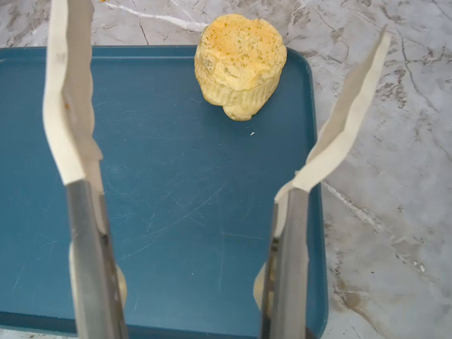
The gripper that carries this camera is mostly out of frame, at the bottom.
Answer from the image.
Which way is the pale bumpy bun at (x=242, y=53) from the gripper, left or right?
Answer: right
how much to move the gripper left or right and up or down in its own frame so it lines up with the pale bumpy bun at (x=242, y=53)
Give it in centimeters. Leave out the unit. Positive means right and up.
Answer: (4.1, 6.9)
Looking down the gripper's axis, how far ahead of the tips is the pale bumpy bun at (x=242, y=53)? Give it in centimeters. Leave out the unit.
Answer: 19.8
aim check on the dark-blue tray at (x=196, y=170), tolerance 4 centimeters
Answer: Yes
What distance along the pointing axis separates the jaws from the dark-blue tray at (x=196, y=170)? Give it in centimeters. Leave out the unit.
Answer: 17.3
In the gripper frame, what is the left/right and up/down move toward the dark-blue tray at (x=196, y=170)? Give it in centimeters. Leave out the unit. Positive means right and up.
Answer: (-0.1, -2.6)
